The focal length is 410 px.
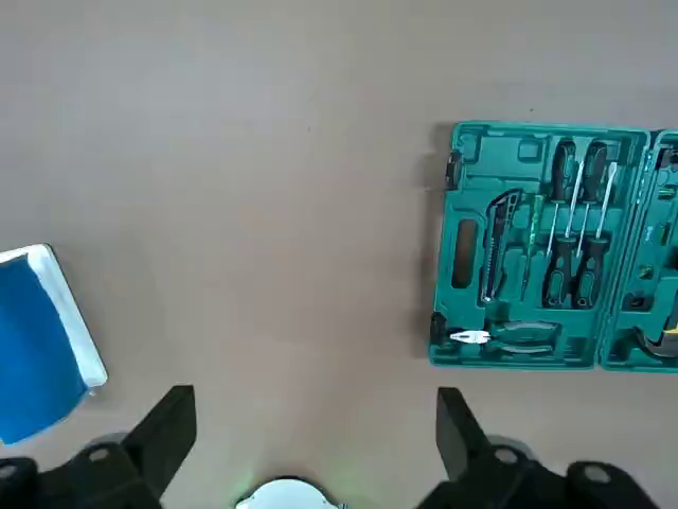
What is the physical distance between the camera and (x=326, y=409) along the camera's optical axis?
2.247ft

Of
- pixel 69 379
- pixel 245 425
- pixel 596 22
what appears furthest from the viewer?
pixel 245 425

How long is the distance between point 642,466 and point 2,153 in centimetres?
112.8

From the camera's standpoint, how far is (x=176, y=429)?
0.415 feet

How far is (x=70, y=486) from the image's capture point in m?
0.088

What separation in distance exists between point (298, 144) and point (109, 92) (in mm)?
259

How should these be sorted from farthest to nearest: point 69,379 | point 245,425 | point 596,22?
1. point 245,425
2. point 69,379
3. point 596,22

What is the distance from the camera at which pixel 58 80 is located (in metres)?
0.539

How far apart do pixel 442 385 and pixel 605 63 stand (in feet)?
1.683

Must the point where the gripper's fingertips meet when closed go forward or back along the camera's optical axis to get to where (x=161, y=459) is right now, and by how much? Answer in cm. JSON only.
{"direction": "back", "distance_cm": 4.0}

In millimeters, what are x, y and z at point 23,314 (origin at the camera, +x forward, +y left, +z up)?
(553, 430, -73)

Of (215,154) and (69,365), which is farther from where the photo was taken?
(69,365)

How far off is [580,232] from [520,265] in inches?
3.58

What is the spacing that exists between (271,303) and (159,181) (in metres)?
0.238

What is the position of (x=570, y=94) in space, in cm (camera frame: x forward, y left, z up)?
(54.0, -30.4, 21.9)

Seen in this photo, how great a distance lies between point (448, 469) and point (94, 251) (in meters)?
0.632

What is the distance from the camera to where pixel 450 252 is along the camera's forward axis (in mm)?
572

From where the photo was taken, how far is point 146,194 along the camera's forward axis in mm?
582

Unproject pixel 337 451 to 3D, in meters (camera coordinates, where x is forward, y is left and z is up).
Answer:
(0.709, 0.006, -0.330)

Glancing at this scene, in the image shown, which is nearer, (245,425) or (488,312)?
(488,312)

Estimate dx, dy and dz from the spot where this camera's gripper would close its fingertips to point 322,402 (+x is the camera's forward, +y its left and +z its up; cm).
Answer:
(52.4, 2.2, -18.4)

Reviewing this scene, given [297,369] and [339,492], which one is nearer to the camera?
[297,369]

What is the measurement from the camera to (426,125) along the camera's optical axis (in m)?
0.553

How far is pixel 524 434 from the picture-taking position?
0.696 meters

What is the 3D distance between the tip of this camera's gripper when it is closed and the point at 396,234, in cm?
45.9

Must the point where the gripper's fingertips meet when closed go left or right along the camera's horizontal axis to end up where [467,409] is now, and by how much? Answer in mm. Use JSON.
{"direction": "right", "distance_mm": 46}

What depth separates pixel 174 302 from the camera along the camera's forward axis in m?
0.630
